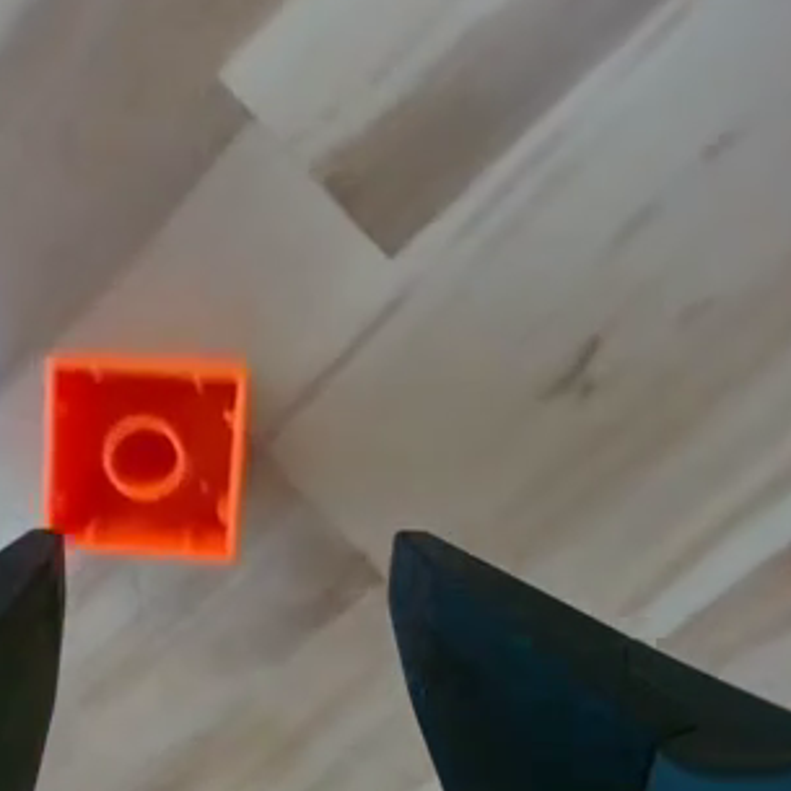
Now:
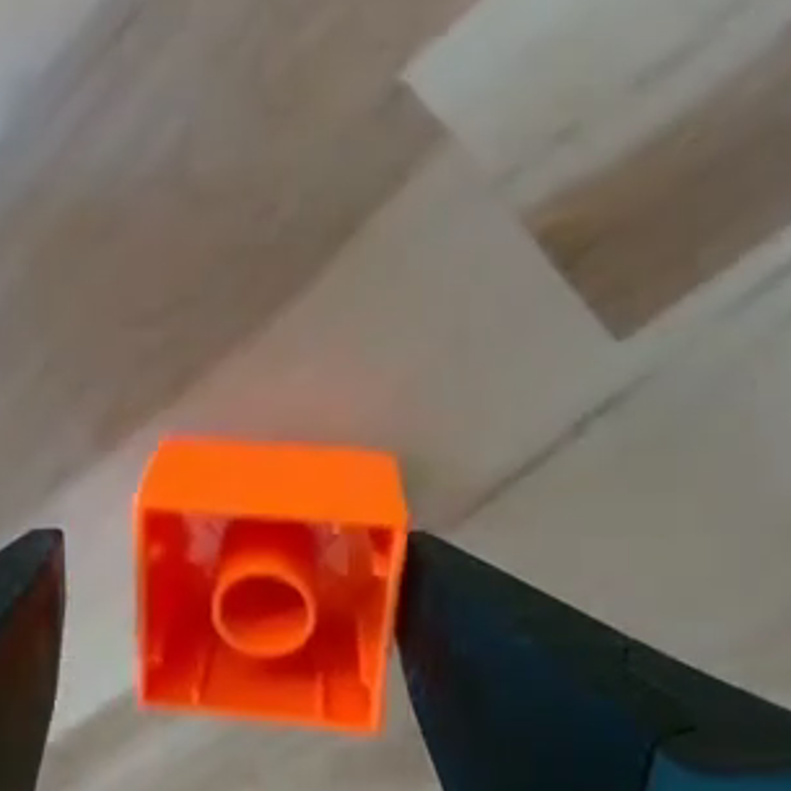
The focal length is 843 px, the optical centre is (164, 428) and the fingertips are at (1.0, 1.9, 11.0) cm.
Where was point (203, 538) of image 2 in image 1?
[99, 396]
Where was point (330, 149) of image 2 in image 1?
[172, 129]
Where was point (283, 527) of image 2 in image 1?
[159, 385]
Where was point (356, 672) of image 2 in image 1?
[215, 510]
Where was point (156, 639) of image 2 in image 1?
[62, 483]
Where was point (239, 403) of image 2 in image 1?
[114, 325]
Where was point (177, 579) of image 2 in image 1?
[78, 433]
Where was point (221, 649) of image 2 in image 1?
[112, 493]
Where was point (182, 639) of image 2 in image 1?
[82, 484]
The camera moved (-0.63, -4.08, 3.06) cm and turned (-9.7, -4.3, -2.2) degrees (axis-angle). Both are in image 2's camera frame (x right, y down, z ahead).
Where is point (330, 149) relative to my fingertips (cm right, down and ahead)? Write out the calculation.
Match in image 1: (172, 129)
Lens distortion: small
With the camera's turn undone = (172, 129) rotated by (9.7, 4.3, 2.2) degrees = (254, -44)
Parallax in y = -44 - 149 = -193 px
Pixels from centre = -44 - 428 = -472 px
Depth = (focal length * move down - pixels from centre * move ahead) / parallax = (843 * (-4.08) - (-472) * 3.06) / (-193) = (-3439.44 - (-1444.32)) / (-193) = -1995.12 / (-193) = 10.3 cm
Right of the camera = (x - centre x) * depth / focal length = (330 - 164) * 10.3 / 843 = 2.0 cm
Down from the camera = (y - centre y) * depth / focal length = (149 - 428) * 10.3 / 843 = -3.4 cm
Offset = (right, down, depth) - fingertips = (2.0, -3.4, 10.3) - (1.0, 1.9, 11.0) = (1.0, -5.3, -0.7) cm
Is that point where the fingertips would close? no
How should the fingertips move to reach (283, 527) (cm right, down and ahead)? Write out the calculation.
Match in image 1: (159, 385)
Lens distortion: small
With the camera's turn undone = (159, 385) rotated by (9.7, 4.3, 2.2) degrees = (228, 240)
Parallax in y = 240 - 527 = -287 px
Pixels from centre = 240 - 428 = -188 px
Depth = (focal length * move down - pixels from centre * move ahead) / parallax = (843 * (-4.08) - (-188) * 3.06) / (-287) = (-3439.44 - (-575.28)) / (-287) = -2864.16 / (-287) = 10.0 cm
Right of the camera = (x - centre x) * depth / focal length = (283 - 164) * 10.0 / 843 = 1.4 cm
Down from the camera = (y - centre y) * depth / focal length = (527 - 428) * 10.0 / 843 = 1.2 cm
Offset = (right, down, depth) - fingertips = (1.4, 1.2, 10.0) - (1.0, 1.9, 11.0) = (0.4, -0.7, -1.0) cm
Is that point where the fingertips would close? maybe
